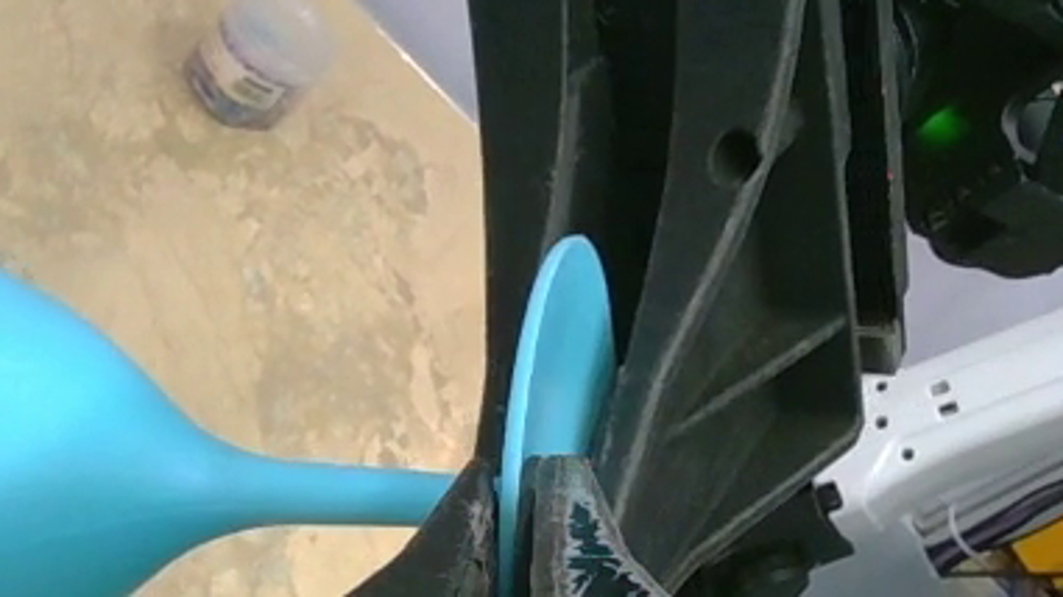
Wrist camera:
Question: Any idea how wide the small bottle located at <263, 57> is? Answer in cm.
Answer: 7.6 centimetres.

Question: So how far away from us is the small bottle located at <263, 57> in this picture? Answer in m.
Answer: 0.611 metres.

